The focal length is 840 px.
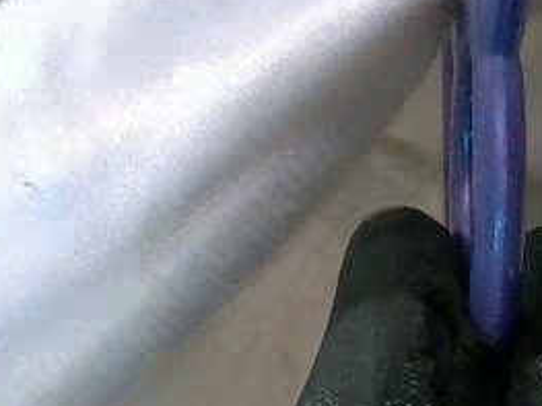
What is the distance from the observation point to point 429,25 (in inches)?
3.27

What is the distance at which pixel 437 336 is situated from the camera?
0.216 feet

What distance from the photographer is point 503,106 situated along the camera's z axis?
0.071 m

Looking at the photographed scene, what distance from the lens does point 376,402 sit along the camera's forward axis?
0.065m

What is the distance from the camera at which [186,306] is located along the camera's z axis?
9.5cm

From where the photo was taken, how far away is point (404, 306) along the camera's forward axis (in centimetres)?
6.5

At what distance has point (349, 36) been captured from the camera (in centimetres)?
9.0
